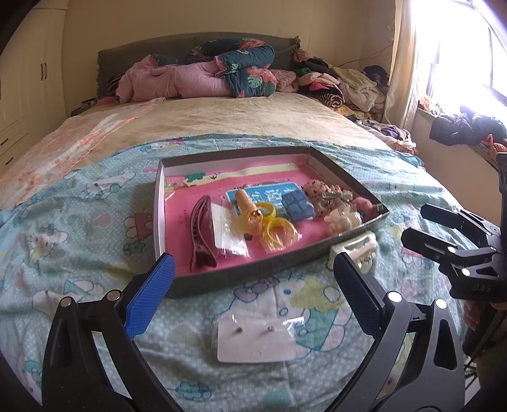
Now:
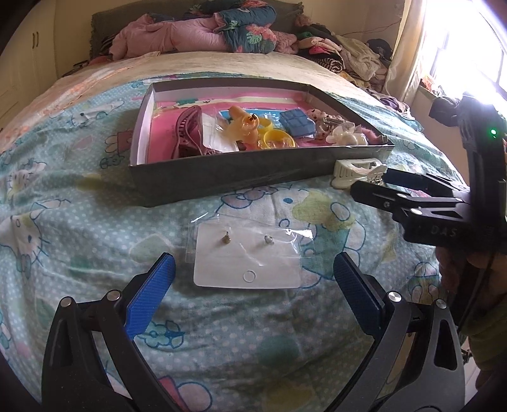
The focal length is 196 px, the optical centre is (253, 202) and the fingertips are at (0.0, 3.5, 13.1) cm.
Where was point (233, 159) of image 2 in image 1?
[241, 269]
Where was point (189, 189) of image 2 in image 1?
[207, 288]
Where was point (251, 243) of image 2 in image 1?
[258, 332]
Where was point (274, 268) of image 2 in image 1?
[274, 348]
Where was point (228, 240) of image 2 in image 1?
[241, 330]
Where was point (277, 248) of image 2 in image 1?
[276, 334]
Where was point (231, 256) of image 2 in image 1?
[243, 342]
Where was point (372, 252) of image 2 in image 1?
[356, 326]
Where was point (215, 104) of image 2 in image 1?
[222, 181]
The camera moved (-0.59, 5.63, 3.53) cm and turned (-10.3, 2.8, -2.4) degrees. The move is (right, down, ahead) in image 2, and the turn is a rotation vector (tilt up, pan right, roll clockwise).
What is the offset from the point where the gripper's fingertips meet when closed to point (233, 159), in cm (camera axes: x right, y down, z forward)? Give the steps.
Same point in image 1: (241, 269)
Lens distortion: small
Corrected for the turn = (241, 269) rotated by (10.3, -2.8, 2.4) degrees = (230, 231)
Disparity in y = 231 - 159 = 72 px
Pixels from centre = 231 - 202 = 29 px
Depth = (focal length * move down - pixels from centre * move ahead) / disparity = (196 * 5.63 - 29 * 3.53) / 72 = (1103.48 - 102.37) / 72 = 1001.11 / 72 = 13.9 cm
Right of the camera = (x - centre x) * depth / focal length = (233 - 253) * 13.9 / 196 = -1.4 cm
Down from the camera = (y - centre y) * depth / focal length = (159 - 202) * 13.9 / 196 = -3.0 cm
From the fingertips = (right, down, depth) - fingertips = (-1.4, -3.0, 13.9) - (0.0, 3.5, 13.1) = (-1.4, -6.5, 0.8) cm
If I closed now, would that point be between the fingertips? no
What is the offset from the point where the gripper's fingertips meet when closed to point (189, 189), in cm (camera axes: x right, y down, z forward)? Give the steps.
Same point in image 1: (207, 288)
Lens distortion: too large to triangulate
Estimated depth ~ 13.7 cm
Right of the camera ~ -4.7 cm
Down from the camera ~ -0.9 cm
From the fingertips = (right, down, depth) - fingertips = (-4.7, -0.9, 13.7) - (0.0, 3.5, 13.1) = (-4.7, -4.4, 0.6) cm
If I closed now, would that point be between the fingertips? no
